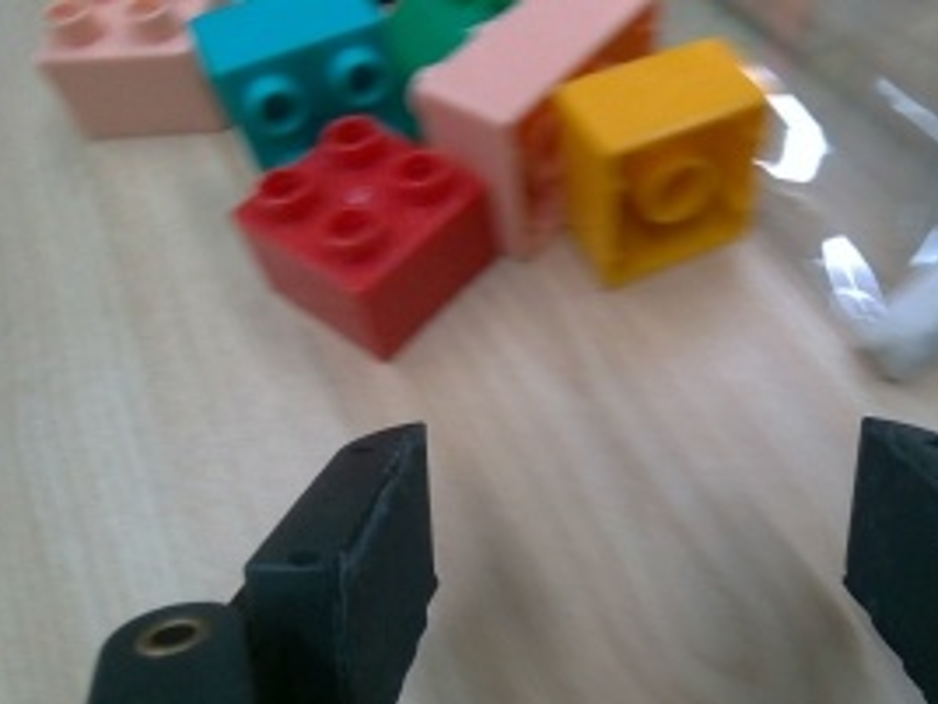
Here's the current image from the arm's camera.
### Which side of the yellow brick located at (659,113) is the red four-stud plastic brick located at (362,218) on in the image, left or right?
Left.

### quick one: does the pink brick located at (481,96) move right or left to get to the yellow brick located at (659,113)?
Right.

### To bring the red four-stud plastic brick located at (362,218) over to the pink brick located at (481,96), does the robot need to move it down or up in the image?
Up.

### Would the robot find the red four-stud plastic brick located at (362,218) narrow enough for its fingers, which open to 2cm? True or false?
False.

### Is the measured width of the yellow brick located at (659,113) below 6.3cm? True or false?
True.

